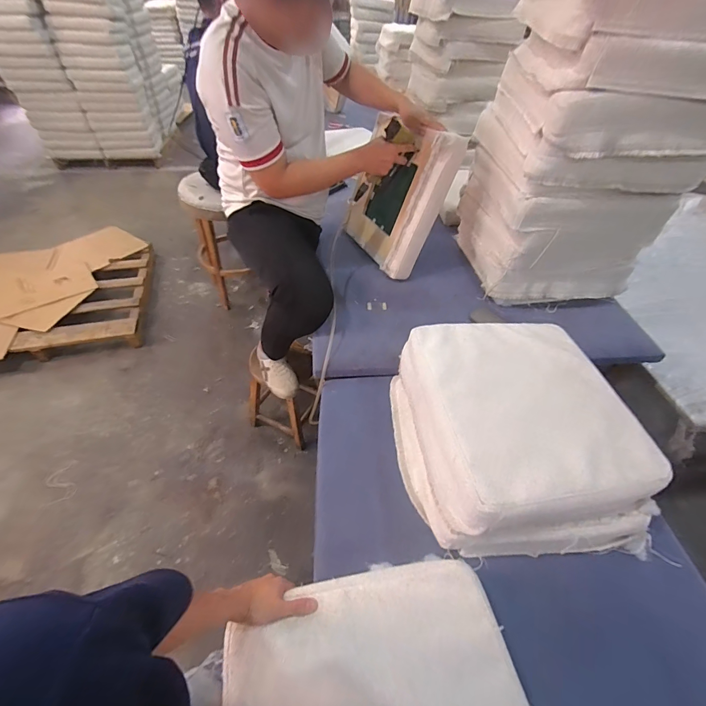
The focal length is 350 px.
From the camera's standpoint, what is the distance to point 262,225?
1.008m

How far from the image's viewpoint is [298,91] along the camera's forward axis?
38.60 inches

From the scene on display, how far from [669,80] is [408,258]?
0.693m

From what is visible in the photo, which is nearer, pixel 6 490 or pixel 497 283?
pixel 497 283

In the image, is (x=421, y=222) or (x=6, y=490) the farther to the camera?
(x=6, y=490)

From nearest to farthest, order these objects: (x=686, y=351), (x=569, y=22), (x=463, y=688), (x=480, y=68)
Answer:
(x=463, y=688) < (x=569, y=22) < (x=686, y=351) < (x=480, y=68)

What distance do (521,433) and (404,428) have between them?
10.72 inches

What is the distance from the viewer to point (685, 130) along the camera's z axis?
2.550ft

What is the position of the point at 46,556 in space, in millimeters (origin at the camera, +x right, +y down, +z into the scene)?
(-1010, 671, 1156)

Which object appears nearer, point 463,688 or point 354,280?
point 463,688

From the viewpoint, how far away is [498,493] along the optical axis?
0.609 metres

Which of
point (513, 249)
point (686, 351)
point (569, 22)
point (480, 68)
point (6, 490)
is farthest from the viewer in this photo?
point (480, 68)

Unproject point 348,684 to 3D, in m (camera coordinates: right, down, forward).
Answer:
(-0.007, 0.478, 0.506)

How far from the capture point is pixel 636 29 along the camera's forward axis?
0.672m

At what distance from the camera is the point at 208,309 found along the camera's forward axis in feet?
7.288

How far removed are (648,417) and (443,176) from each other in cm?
138.4

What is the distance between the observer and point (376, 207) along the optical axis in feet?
4.238

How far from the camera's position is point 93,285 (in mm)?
2026

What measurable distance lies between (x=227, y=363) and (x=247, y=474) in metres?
0.678

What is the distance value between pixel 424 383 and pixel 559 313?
0.656 meters

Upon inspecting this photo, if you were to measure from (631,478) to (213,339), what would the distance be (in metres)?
1.937

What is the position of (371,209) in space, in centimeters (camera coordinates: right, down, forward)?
(6.9, -53.4, 130.6)

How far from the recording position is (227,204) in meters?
1.108
